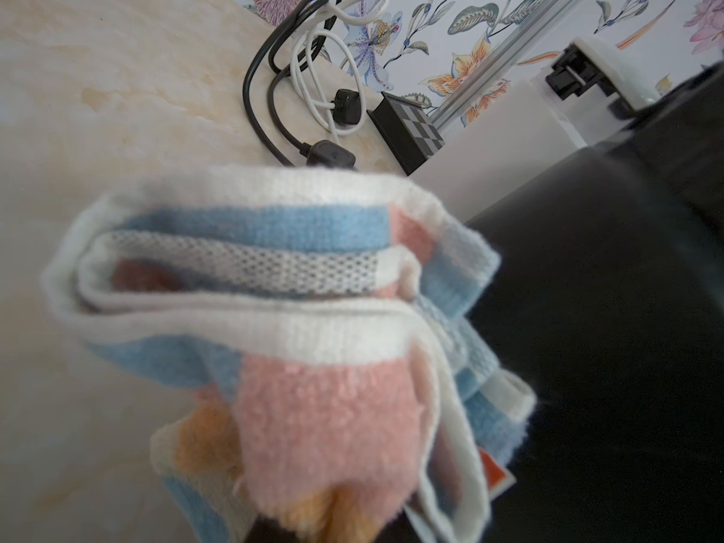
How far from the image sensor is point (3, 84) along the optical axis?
15.1cm

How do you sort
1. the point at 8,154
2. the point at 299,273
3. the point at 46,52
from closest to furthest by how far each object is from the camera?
the point at 299,273
the point at 8,154
the point at 46,52

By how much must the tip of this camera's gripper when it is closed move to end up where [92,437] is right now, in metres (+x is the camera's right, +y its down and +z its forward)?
(-0.107, 0.019, 0.026)

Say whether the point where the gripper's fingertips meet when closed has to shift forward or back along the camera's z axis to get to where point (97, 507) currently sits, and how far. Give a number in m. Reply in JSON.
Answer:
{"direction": "forward", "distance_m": 0.019}

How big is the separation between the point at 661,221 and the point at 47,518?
25.2cm

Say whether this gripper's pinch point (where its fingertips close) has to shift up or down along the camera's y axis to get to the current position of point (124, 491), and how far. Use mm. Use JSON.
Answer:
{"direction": "down", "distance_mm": 40}

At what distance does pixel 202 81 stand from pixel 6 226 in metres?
0.20

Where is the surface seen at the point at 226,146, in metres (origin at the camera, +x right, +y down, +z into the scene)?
(-0.117, -0.101, 0.250)

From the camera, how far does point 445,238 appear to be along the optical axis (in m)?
0.07

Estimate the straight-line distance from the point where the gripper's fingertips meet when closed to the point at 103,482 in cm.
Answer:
10.7

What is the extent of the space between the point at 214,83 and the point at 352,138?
0.20 metres

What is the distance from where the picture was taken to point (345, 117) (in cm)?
40.4

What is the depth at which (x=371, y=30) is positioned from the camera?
533 millimetres

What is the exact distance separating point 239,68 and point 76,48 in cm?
15.4

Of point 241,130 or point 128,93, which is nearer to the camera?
point 128,93

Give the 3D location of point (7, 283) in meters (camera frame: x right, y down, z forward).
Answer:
(-0.159, 0.005, 0.121)

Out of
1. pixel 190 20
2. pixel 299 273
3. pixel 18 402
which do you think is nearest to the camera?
pixel 299 273

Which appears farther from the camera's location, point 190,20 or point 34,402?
point 190,20

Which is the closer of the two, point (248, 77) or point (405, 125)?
point (248, 77)

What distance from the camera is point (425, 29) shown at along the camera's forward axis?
575 mm

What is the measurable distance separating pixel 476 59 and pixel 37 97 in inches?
30.28

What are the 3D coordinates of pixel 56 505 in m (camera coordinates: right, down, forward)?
(-0.117, 0.084, 0.107)

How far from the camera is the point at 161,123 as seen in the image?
213 mm

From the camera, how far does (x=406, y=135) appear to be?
1.623 feet

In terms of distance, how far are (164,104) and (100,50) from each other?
0.172 feet

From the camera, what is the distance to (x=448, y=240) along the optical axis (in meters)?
0.07

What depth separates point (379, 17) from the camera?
51.7 cm
